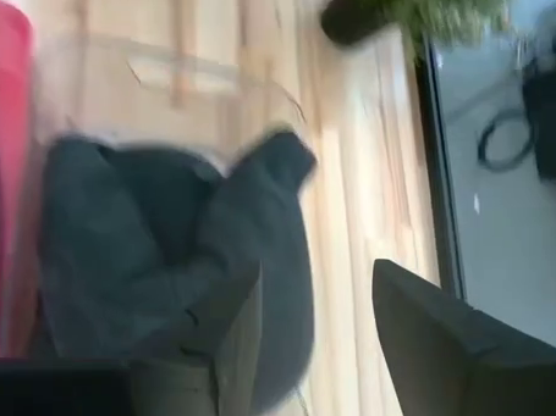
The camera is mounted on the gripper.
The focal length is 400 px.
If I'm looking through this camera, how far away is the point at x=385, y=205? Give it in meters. About 0.454 m.
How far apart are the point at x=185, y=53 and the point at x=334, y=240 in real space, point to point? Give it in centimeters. About 23.7 cm.
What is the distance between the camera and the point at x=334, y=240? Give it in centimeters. About 41.4 cm.
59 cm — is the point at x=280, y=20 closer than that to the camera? Yes.
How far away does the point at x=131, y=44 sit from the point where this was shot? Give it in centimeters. About 35.3 cm.
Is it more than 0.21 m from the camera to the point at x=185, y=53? Yes.
